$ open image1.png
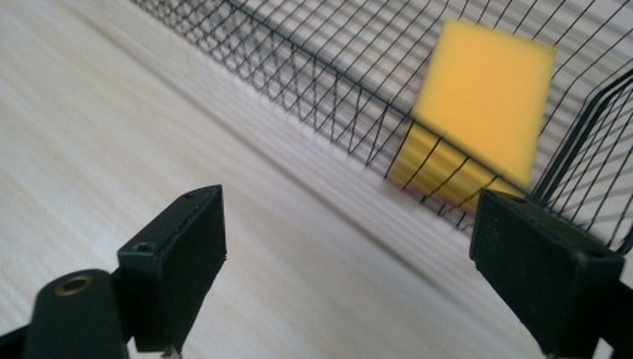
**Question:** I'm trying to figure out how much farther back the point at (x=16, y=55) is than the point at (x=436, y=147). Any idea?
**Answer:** The point at (x=16, y=55) is 8.6 cm farther back.

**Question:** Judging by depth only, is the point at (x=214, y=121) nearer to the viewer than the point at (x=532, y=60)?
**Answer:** Nope

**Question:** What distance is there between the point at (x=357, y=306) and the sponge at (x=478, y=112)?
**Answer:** About 12.4 cm.

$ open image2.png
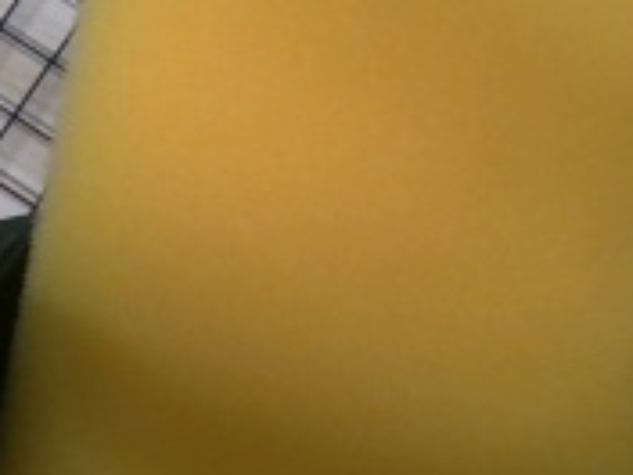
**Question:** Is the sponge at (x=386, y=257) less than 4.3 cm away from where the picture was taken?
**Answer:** Nope

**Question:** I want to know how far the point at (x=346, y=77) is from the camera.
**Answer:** Its depth is about 6.8 cm.

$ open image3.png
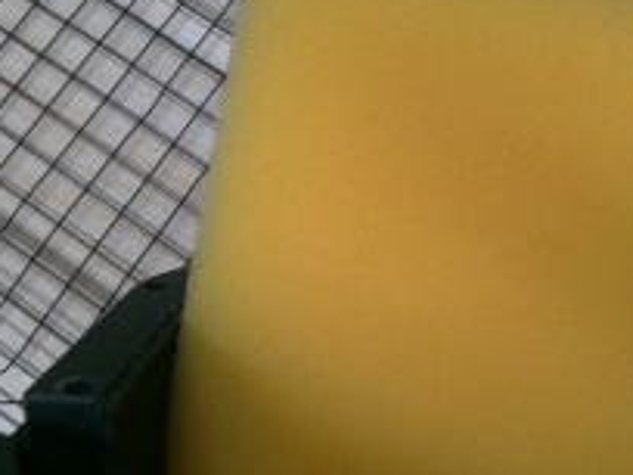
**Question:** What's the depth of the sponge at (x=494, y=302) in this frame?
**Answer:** The depth is 6.7 cm.

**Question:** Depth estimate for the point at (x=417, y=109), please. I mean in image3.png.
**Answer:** Somewhere near 7.0 cm.

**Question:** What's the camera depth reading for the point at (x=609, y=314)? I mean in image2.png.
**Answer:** Its depth is about 6.8 cm.

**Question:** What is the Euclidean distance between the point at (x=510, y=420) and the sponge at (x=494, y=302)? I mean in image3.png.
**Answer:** 1.2 cm

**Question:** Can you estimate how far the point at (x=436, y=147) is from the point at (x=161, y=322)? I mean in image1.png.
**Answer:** Just about 13.6 cm.

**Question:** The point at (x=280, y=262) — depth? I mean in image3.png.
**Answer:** Maybe 7.1 cm.

